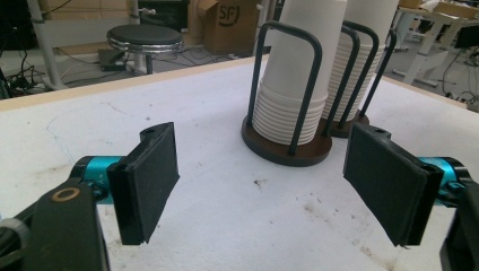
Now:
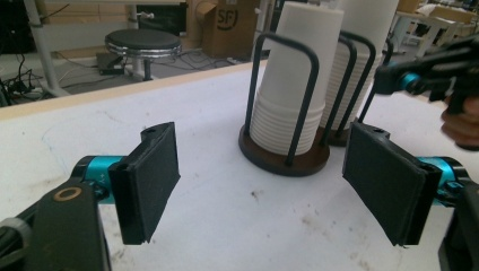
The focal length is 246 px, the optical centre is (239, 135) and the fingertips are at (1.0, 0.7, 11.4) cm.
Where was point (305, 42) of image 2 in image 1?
[308, 30]
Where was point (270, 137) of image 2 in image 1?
[273, 127]
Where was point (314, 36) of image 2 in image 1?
[317, 25]
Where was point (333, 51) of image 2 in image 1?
[336, 41]
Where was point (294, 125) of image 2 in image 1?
[296, 115]
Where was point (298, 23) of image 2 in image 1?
[302, 11]
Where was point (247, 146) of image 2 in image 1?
[250, 136]
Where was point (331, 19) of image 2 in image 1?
[334, 8]
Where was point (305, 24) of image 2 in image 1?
[309, 12]
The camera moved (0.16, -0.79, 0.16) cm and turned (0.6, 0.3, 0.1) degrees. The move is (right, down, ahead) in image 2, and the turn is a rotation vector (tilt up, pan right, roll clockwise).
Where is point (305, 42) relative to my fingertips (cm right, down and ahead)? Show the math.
Match in image 1: (308, 30)
Lens distortion: small
Without the rotation = (308, 30) rotated by (-0.6, -0.3, -0.1) degrees = (306, 33)
Disparity in y = 33 - 42 = -9 px, too small to triangulate
Depth: about 21.1 cm
Right of the camera = (x - centre x) * depth / focal length = (305 - 239) * 21.1 / 246 = 5.7 cm
Down from the camera = (y - centre y) * depth / focal length = (42 - 135) * 21.1 / 246 = -8.0 cm
From the fingertips = (right, down, depth) - fingertips = (5.7, -8.0, 21.1) - (1.0, 0.7, 11.4) = (4.7, -8.7, 9.7) cm
Would closing now pinch that exact spot? no
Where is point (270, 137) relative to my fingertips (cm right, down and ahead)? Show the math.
Match in image 1: (273, 127)
Lens distortion: small
Without the rotation = (273, 127) rotated by (-0.6, -0.3, -0.1) degrees = (272, 130)
Disparity in y = 130 - 137 = -7 px, too small to triangulate
Depth: about 25.9 cm
Right of the camera = (x - centre x) * depth / focal length = (270 - 239) * 25.9 / 246 = 3.3 cm
Down from the camera = (y - centre y) * depth / focal length = (137 - 135) * 25.9 / 246 = 0.2 cm
From the fingertips = (right, down, depth) - fingertips = (3.3, 0.2, 25.9) - (1.0, 0.7, 11.4) = (2.3, -0.5, 14.5) cm
Would closing now pinch that exact spot? no
